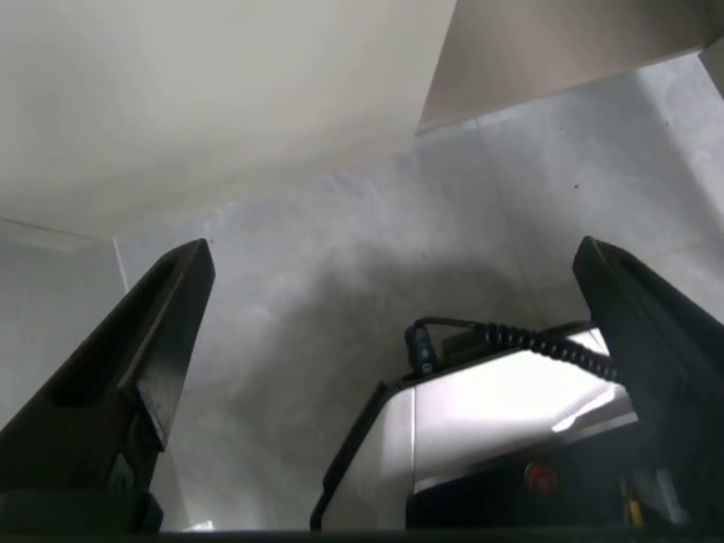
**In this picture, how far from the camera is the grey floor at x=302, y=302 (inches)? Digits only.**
27.6

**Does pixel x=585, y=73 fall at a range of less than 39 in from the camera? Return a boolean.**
True

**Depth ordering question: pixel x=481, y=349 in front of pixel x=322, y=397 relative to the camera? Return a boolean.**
True

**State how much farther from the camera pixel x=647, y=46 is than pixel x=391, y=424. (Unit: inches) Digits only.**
4.7

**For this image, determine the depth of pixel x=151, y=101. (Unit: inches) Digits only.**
12.3

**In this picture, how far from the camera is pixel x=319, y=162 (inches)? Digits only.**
21.4

